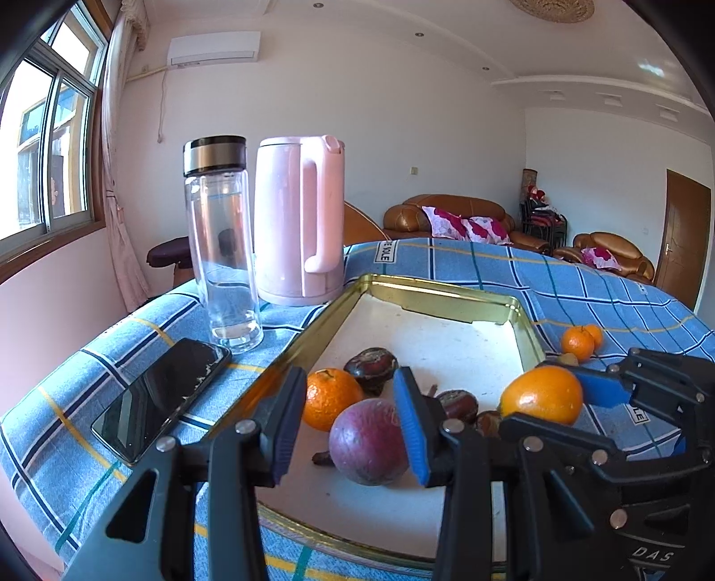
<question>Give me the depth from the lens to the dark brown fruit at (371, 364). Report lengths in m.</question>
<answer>The camera is 0.207 metres from the dark brown fruit at (371, 364).</answer>
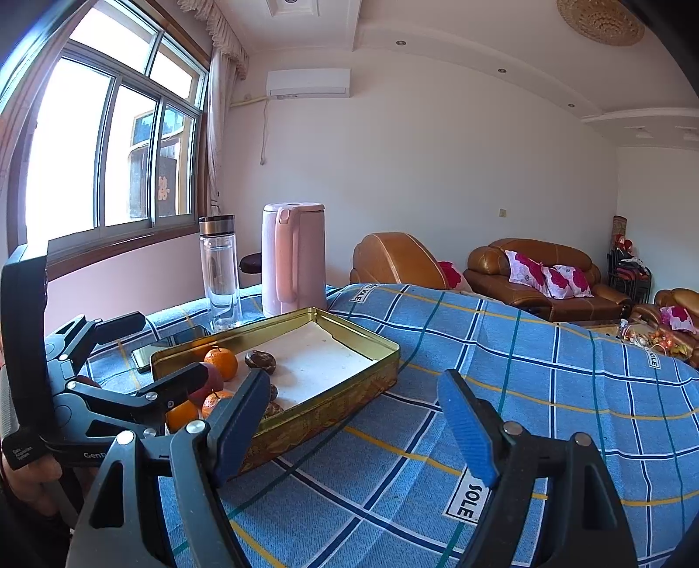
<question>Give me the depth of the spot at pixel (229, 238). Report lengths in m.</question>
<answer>The camera is 0.406 metres from the spot at pixel (229, 238).</answer>
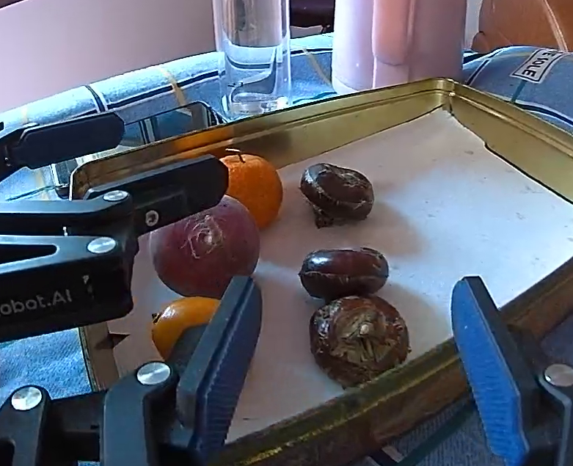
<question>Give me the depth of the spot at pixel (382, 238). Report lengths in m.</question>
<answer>The camera is 0.250 metres from the spot at pixel (382, 238).</answer>
